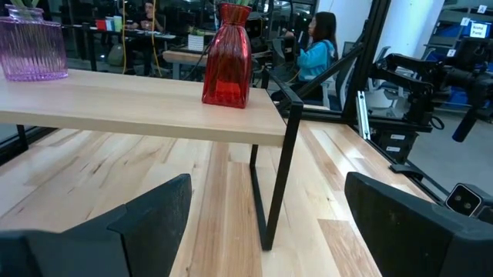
What's the depth of the purple vase at (33,56) in this frame, in cm? Leave out the unit.
=> 29.1
How far forward, along the gripper's axis, is the red vase at (228,69) from the tips of the jaws, in cm? Leave out the unit.
=> 19.9
How far do I need to slide sideways to line up with the purple vase at (33,56), in cm? Leave out the unit. Positive means right.
=> -26.4
Am I supposed to move up or down in my camera frame to point at the purple vase at (33,56)?
=> up
